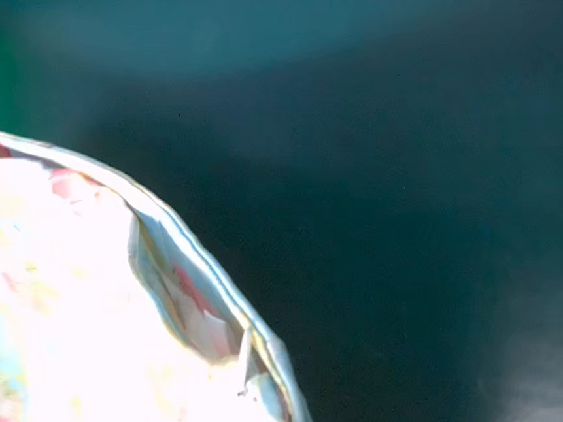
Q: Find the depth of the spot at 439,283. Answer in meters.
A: 0.171
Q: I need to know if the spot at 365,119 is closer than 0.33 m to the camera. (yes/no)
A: Yes.
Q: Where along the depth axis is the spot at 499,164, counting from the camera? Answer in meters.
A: 0.153
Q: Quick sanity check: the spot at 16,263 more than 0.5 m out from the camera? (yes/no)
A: No.
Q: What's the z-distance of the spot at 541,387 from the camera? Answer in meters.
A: 0.154
